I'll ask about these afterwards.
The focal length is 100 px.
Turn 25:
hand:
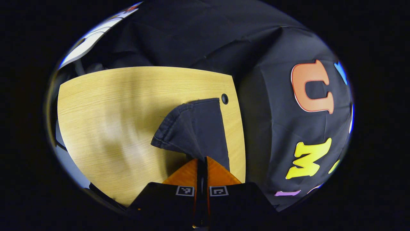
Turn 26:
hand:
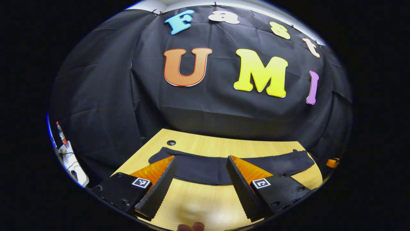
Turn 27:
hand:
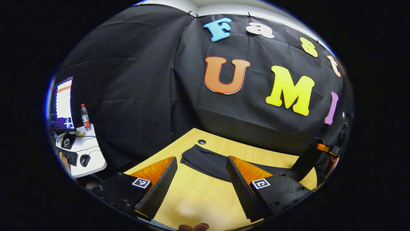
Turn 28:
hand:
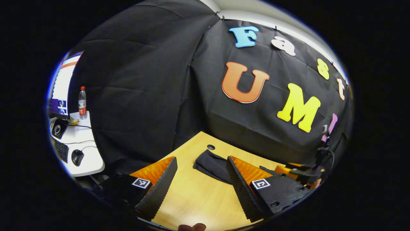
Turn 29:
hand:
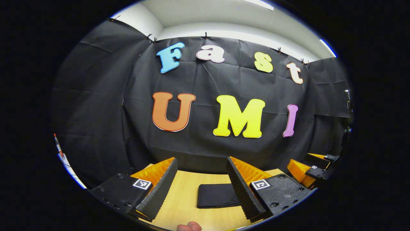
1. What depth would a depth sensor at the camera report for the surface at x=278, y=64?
It's roughly 60.5 centimeters from the lens.
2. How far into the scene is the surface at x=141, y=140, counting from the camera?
Roughly 61.9 centimeters.
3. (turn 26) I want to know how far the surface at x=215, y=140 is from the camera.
It's 57.7 centimeters away.
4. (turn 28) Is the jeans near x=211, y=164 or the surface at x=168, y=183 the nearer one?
The surface at x=168, y=183.
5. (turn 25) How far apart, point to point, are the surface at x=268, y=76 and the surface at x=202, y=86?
roughly 33.2 centimeters
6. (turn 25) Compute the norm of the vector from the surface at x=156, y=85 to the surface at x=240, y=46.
The distance is about 50.8 centimeters.
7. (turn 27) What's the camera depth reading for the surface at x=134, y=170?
I'd say 29.0 centimeters.
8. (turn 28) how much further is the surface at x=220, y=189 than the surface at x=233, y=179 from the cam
By about 18.6 centimeters.
